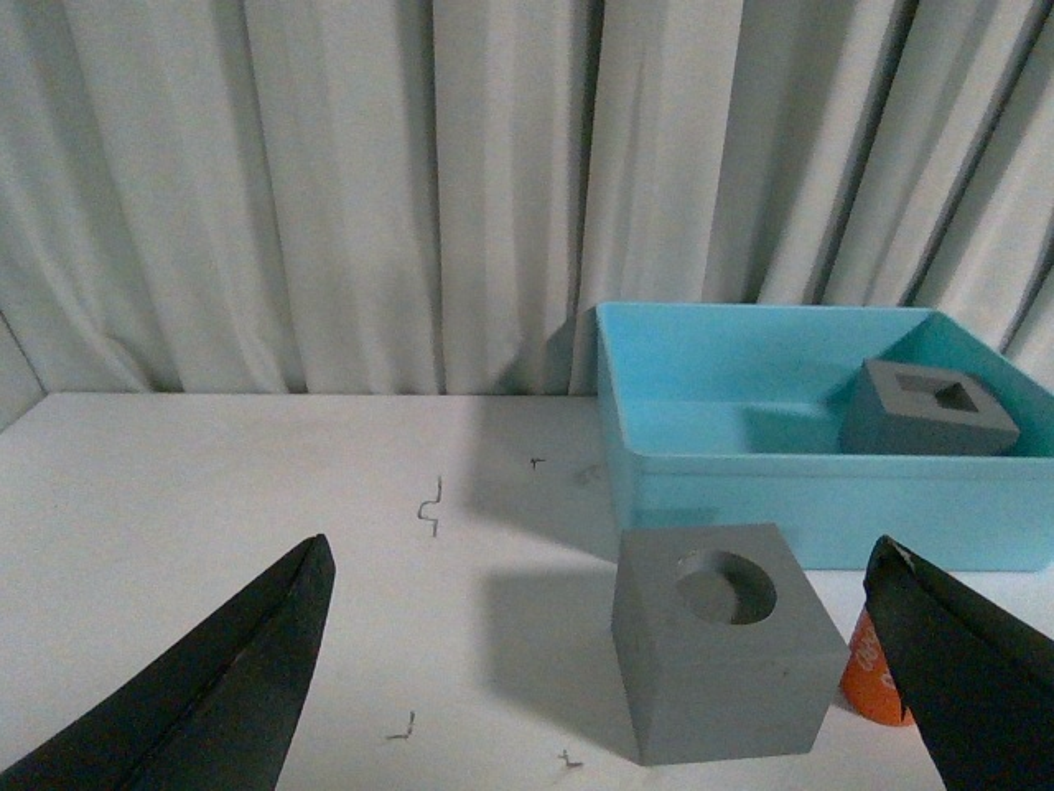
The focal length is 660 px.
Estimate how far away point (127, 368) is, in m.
0.633
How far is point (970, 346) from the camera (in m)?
0.537
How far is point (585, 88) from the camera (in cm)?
50.1
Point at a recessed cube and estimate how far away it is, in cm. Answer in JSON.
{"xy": [717, 661], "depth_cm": 29.0}
